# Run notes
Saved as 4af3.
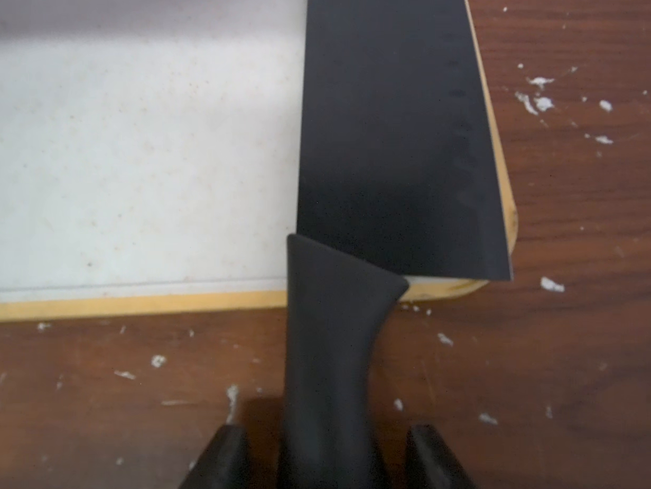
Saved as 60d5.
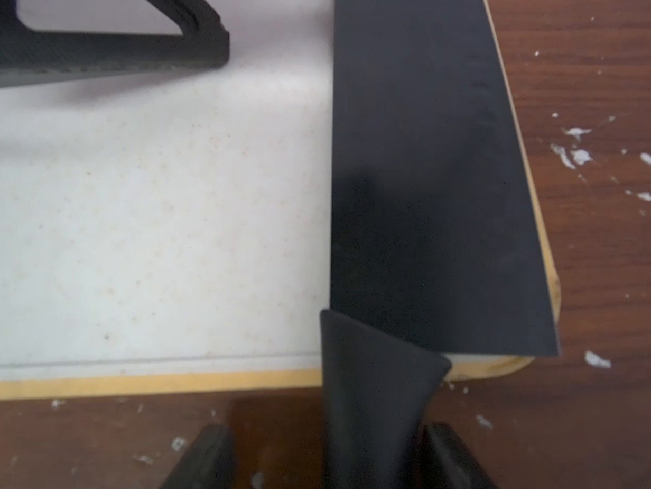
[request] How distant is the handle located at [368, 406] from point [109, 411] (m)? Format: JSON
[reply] {"answer_m": 0.08}
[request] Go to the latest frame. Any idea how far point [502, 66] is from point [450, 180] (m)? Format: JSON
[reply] {"answer_m": 0.06}
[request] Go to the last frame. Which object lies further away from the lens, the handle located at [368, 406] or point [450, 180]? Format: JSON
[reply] {"answer": "point [450, 180]"}
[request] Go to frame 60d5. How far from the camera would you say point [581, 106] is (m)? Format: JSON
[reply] {"answer_m": 0.15}
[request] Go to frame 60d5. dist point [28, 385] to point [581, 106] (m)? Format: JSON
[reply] {"answer_m": 0.21}
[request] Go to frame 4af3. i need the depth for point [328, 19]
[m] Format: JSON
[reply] {"answer_m": 0.15}
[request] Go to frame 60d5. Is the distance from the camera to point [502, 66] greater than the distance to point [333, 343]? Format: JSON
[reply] {"answer": true}
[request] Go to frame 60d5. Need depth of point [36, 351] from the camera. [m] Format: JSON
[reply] {"answer_m": 0.10}
